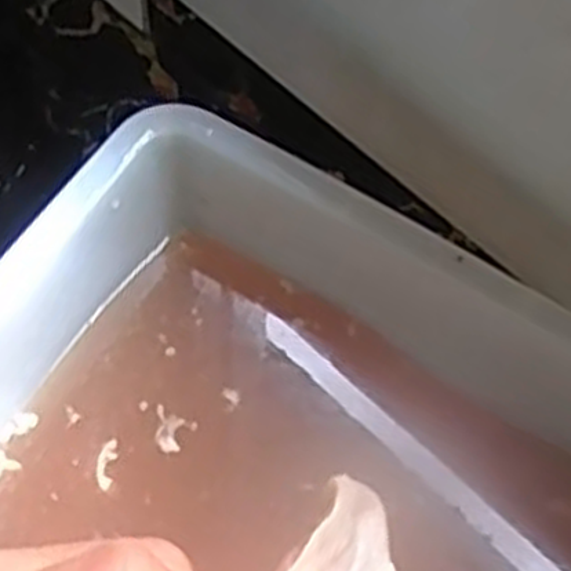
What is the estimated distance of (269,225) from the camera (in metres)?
0.642

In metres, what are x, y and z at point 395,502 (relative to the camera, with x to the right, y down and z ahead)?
(0.061, 0.120, 0.583)

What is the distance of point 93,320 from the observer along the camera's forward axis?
0.624 meters

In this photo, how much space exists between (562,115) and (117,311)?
0.908ft

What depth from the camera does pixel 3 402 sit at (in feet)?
1.928

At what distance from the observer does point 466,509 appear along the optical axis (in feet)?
1.919

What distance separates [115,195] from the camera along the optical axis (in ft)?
1.901

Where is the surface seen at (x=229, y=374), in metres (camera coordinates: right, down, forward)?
(-0.033, 0.053, 0.624)

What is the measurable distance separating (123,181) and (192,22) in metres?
0.181

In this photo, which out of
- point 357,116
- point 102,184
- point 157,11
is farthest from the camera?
point 157,11

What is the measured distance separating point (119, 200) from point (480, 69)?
0.204m

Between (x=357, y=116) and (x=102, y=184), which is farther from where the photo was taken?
(x=357, y=116)

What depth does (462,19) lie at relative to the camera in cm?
51.7

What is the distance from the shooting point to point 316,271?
0.645 meters

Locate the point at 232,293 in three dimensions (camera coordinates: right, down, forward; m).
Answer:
(-0.032, 0.005, 0.636)

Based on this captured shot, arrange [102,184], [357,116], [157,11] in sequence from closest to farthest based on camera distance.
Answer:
1. [102,184]
2. [357,116]
3. [157,11]

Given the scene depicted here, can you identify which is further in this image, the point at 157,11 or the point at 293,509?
the point at 157,11

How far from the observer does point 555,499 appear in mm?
606

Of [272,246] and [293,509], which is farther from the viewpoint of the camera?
[272,246]

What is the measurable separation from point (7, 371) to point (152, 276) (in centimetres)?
10.9

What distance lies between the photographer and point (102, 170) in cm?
57.5

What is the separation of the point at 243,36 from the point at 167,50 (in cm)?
8.9

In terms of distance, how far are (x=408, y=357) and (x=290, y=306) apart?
7.7 centimetres
